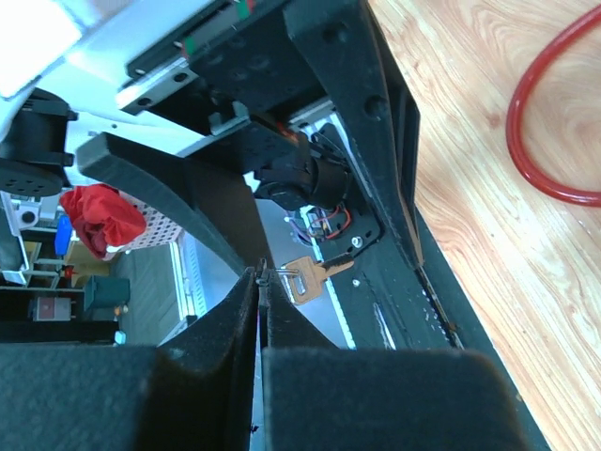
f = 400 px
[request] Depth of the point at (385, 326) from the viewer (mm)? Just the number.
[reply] 470
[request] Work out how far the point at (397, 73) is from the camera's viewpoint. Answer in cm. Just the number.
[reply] 16.9
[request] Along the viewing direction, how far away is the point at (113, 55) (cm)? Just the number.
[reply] 13.4
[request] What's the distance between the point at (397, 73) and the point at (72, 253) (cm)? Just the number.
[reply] 460.8
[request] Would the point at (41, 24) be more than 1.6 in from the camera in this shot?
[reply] Yes
